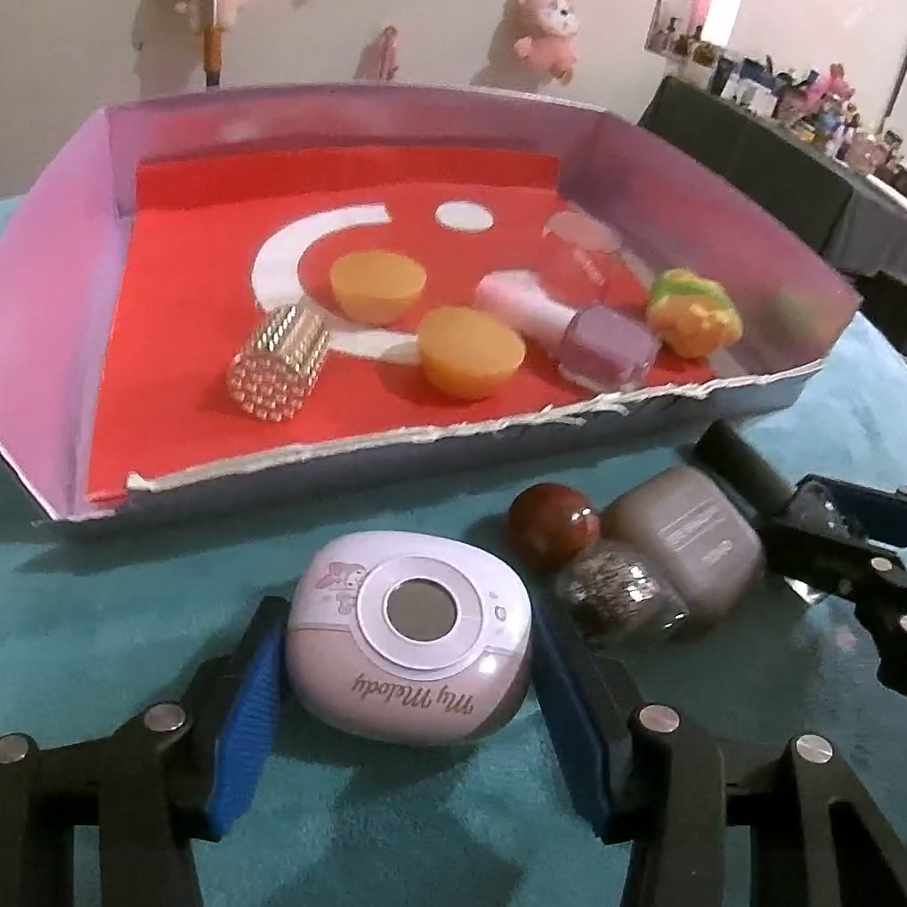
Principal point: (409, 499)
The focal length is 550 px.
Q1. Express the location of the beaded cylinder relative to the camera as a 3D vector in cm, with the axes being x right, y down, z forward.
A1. (-3.7, -3.2, 14.9)

